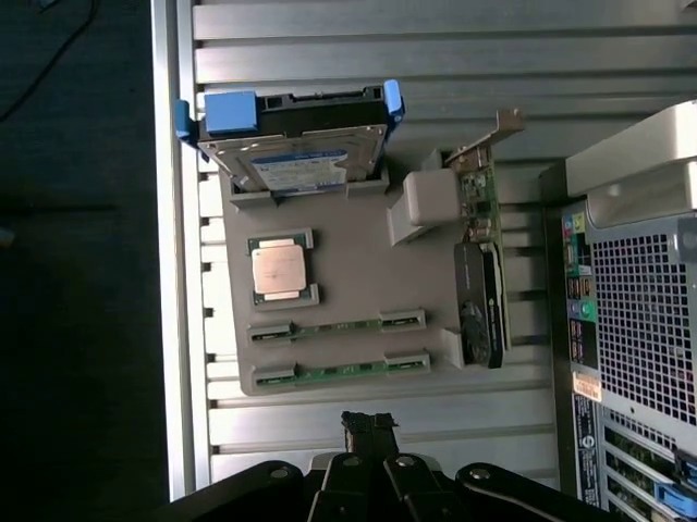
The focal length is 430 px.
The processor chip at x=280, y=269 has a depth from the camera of 0.354 m.
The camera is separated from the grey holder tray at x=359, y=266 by 0.370 m.
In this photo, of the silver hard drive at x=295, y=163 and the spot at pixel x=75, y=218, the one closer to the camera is the silver hard drive at x=295, y=163.
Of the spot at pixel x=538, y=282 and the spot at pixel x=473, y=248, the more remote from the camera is the spot at pixel x=538, y=282.
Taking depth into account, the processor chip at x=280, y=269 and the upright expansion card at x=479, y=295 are 0.158 m apart.
